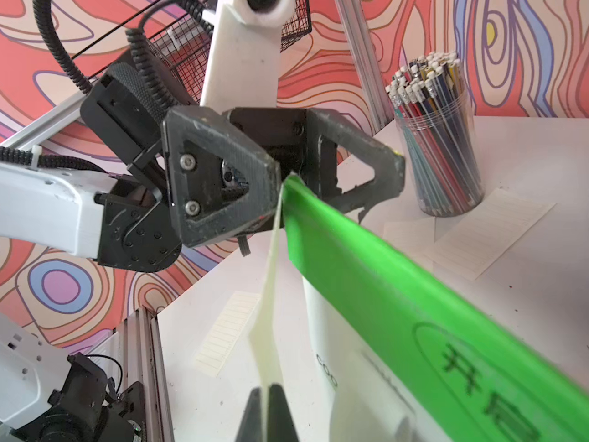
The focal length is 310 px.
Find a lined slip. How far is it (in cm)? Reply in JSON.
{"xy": [490, 229], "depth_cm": 38.7}
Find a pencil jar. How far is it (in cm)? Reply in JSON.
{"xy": [432, 101], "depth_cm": 35.5}
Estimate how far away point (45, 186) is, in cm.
23.7
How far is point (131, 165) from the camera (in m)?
0.242
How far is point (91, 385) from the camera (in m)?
0.365
